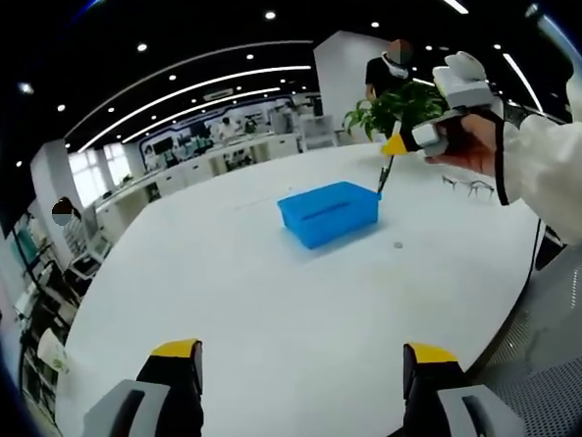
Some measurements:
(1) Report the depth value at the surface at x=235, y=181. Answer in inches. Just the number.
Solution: 33.8
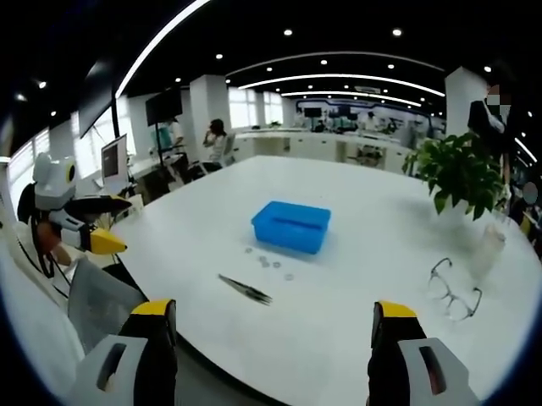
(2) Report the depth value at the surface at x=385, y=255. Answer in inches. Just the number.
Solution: 13.7
